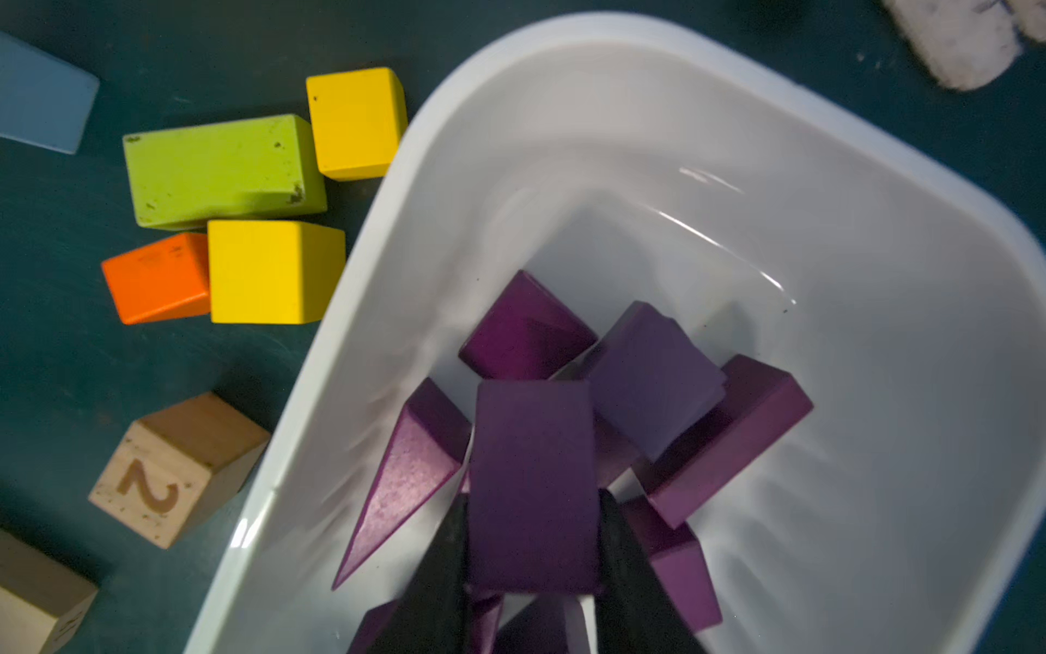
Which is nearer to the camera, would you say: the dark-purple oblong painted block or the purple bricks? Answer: The dark-purple oblong painted block
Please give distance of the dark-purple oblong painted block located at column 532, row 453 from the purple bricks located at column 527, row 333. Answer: 4.1 cm
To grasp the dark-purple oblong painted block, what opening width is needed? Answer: 3.0 cm
